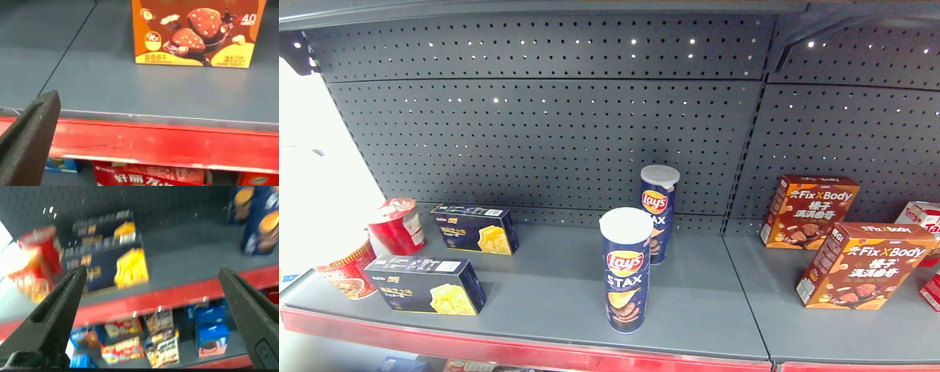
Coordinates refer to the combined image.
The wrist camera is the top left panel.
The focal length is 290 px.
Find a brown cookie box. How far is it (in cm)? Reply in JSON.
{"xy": [202, 4], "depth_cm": 28.6}
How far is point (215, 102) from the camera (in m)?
0.30
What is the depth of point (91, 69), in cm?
33.8
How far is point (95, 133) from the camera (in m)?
0.28
